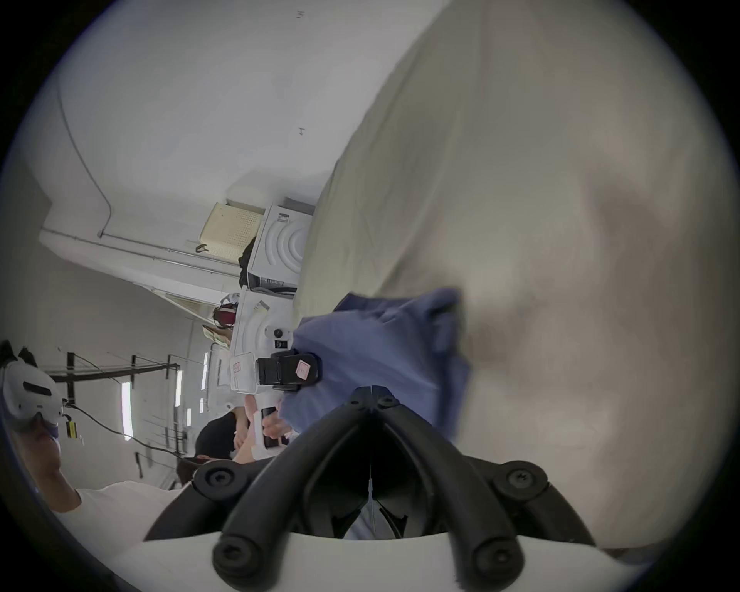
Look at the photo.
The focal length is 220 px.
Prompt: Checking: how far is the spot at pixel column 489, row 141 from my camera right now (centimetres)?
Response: The camera is 15.8 cm from the spot at pixel column 489, row 141.

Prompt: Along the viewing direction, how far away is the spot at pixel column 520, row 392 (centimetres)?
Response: About 11.2 cm.

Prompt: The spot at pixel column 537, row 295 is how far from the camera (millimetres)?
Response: It's roughly 116 mm from the lens.

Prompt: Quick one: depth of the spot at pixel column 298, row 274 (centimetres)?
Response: That's 137.6 cm.

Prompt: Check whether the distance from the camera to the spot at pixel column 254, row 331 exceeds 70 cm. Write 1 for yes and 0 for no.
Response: 1

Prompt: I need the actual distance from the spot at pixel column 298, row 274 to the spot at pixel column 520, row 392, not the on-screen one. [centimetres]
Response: 140.0 cm or so.

